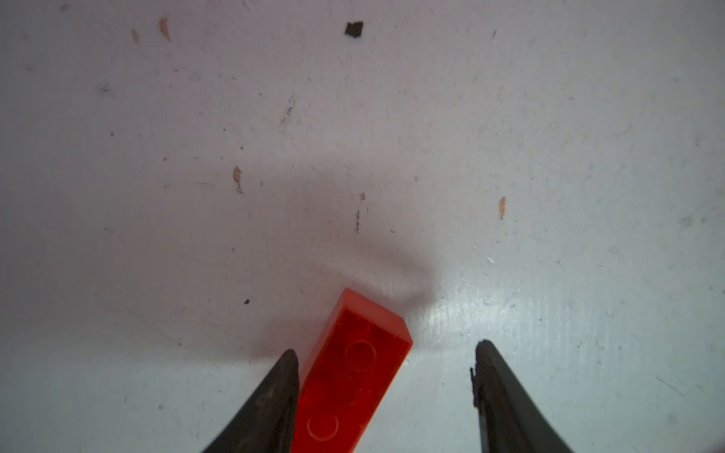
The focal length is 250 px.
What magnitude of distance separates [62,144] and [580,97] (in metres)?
0.228

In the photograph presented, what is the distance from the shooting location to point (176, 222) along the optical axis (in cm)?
11.4

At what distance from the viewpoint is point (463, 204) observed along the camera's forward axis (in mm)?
117

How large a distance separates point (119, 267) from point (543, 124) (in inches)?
7.93

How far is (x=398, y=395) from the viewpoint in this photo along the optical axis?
5.00 inches

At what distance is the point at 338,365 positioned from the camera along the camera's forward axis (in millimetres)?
98

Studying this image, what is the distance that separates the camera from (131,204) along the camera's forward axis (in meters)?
0.112

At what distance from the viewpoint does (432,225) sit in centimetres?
11.8

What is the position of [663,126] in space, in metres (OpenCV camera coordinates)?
(0.138, -0.042, 0.117)

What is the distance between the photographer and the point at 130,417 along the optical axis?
12.3 centimetres

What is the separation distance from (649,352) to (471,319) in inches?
3.77

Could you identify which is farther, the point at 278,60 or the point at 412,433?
the point at 412,433

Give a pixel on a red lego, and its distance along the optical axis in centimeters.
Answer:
(353, 376), 9.9 centimeters

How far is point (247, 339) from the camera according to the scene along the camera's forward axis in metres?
0.121

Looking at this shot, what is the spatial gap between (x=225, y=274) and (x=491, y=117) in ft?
0.451

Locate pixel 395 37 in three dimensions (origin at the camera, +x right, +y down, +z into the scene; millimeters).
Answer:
(13, -74, 109)
